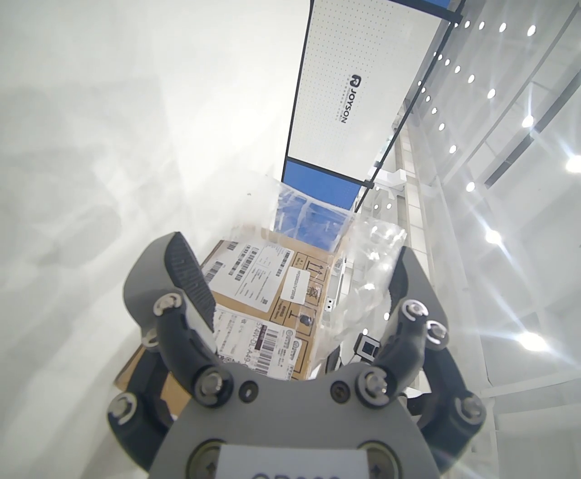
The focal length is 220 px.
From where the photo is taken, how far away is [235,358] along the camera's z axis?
0.19 meters

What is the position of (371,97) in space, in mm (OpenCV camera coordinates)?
(649, -1245, 1855)

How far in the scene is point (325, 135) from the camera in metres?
2.20

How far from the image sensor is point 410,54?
156.6 centimetres

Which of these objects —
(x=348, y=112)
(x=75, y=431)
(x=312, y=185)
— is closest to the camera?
(x=75, y=431)

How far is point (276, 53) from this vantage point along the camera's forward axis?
258mm

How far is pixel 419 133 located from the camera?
8.31 m

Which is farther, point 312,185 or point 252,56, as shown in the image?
point 312,185

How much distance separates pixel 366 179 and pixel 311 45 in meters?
1.33

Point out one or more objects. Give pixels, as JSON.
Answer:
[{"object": "clear crinkly plastic bag", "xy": [372, 237]}]

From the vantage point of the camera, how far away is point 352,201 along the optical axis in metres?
2.65

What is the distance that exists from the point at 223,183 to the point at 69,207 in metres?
0.16

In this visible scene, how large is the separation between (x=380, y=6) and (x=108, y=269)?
2.25 meters

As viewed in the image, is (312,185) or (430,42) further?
(312,185)

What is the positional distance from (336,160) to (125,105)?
2439 millimetres

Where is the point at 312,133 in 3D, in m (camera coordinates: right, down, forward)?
(0.165, -1.100, 2.224)

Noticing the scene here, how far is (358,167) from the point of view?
7.661 feet

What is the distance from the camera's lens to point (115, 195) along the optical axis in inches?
4.89
